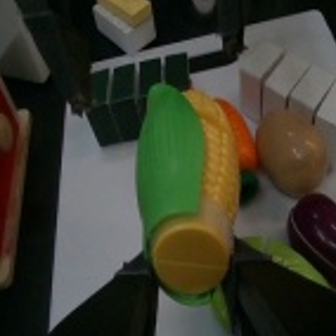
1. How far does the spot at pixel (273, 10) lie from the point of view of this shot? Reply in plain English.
Looks like 37.4cm.
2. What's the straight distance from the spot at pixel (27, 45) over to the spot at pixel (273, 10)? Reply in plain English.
About 24.0cm apart.
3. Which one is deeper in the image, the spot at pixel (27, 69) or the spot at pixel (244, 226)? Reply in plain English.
The more distant is the spot at pixel (27, 69).
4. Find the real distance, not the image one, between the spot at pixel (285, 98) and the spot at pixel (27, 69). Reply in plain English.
About 24.7cm apart.
